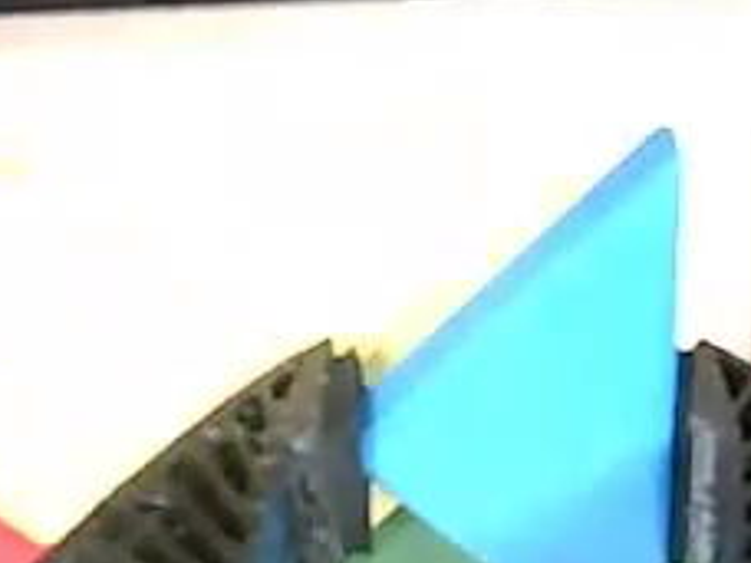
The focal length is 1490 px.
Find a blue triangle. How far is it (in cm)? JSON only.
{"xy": [522, 426], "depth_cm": 12.4}
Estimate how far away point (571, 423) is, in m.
0.12
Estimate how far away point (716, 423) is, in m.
0.12
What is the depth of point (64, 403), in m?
0.14
